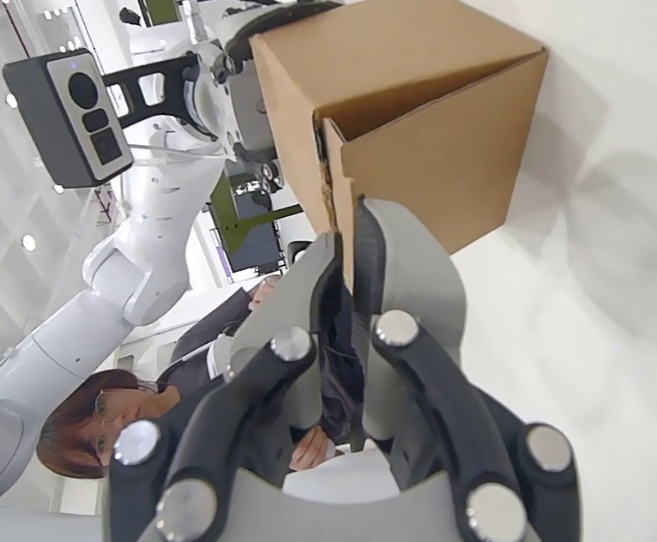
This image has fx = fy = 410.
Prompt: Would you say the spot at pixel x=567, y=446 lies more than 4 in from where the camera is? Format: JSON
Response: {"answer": false}

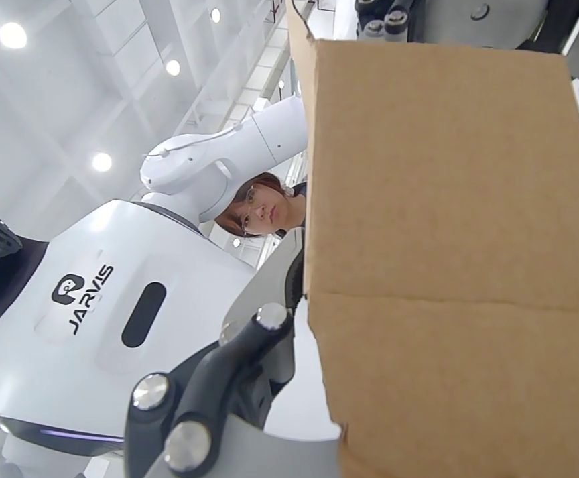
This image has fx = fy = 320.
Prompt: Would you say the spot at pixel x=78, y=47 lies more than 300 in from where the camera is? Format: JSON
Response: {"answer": false}

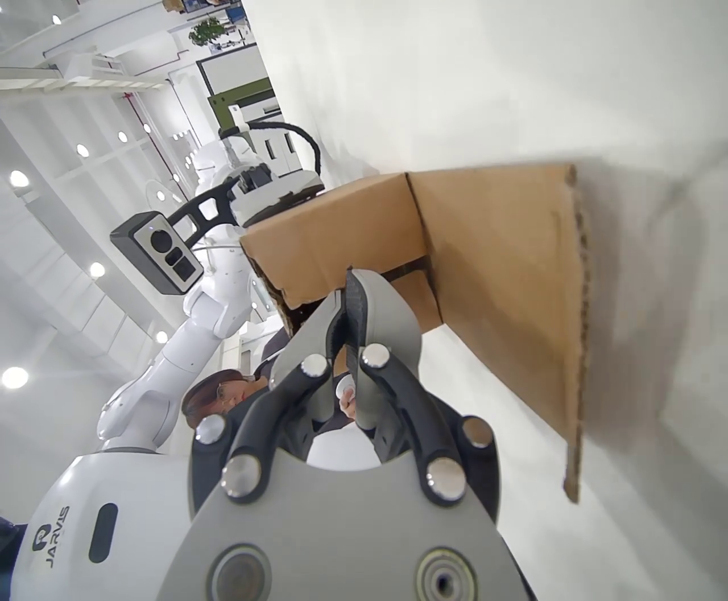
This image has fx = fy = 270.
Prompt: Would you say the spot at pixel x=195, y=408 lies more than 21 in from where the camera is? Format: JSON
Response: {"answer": true}

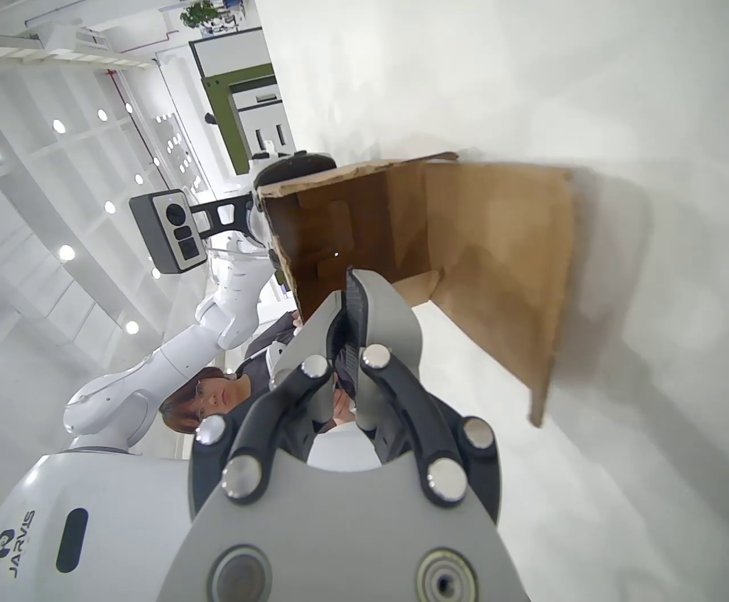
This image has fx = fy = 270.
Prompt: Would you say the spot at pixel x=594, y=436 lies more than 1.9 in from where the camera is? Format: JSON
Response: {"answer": true}

